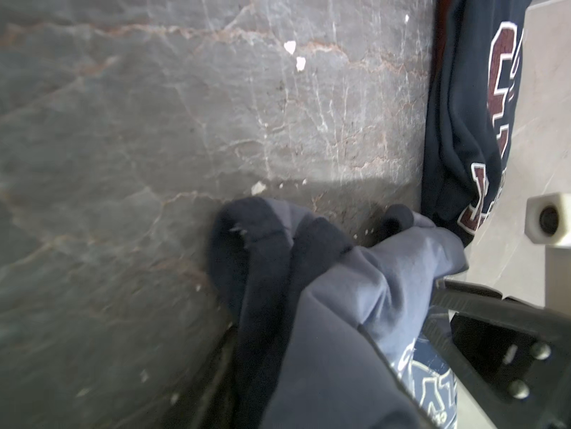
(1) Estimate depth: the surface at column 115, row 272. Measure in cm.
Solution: 7 centimetres.
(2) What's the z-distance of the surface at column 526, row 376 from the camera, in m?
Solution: 0.11 metres.
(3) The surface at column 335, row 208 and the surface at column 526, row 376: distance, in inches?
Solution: 5 inches.
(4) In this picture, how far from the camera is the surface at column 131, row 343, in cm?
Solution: 7 centimetres.
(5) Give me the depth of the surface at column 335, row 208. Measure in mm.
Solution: 131 millimetres.
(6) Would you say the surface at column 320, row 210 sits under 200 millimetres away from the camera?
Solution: Yes.
